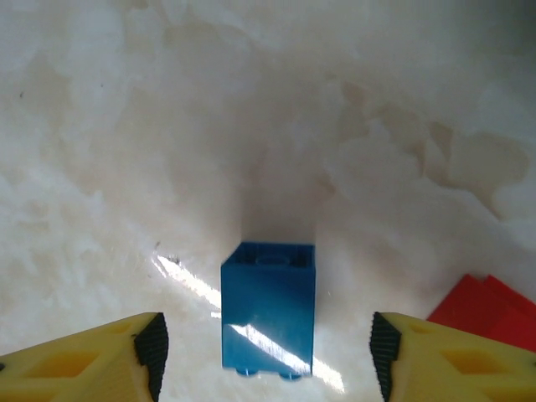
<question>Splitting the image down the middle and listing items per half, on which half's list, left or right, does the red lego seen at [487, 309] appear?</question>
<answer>Right.</answer>
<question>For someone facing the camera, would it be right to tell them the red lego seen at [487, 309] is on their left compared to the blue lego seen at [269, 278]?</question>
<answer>Yes.</answer>
